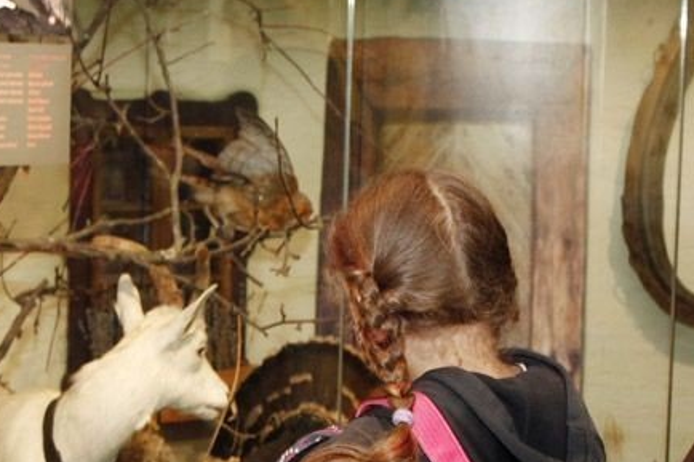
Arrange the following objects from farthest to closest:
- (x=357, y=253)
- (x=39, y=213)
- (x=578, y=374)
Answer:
(x=578, y=374)
(x=39, y=213)
(x=357, y=253)

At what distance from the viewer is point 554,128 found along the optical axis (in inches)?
144

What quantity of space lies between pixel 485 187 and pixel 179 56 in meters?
0.85

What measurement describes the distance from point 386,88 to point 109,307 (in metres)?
0.68

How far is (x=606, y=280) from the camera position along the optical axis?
383 cm

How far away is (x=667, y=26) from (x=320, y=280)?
3.87ft

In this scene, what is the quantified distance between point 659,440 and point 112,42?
1665 mm

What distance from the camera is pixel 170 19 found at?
9.44 feet

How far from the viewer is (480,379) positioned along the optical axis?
176 cm

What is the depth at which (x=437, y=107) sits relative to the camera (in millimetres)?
3370

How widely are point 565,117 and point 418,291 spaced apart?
2.00 meters

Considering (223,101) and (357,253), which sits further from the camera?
(223,101)

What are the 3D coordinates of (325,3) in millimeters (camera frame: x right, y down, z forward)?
(-36, -375, 3062)

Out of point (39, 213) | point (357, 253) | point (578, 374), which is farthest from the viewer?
point (578, 374)

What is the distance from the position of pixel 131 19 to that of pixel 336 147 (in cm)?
44

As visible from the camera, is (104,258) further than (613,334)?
No

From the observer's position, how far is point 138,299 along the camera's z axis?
2.87 m

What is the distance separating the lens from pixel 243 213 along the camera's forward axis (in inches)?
117

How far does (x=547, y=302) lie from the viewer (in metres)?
3.76

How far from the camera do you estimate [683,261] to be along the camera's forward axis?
156 inches

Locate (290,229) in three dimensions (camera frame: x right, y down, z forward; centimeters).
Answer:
(-9, 0, 301)

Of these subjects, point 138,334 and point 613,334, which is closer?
point 138,334

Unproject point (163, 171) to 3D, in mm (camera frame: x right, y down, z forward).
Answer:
(-287, -92, 2885)
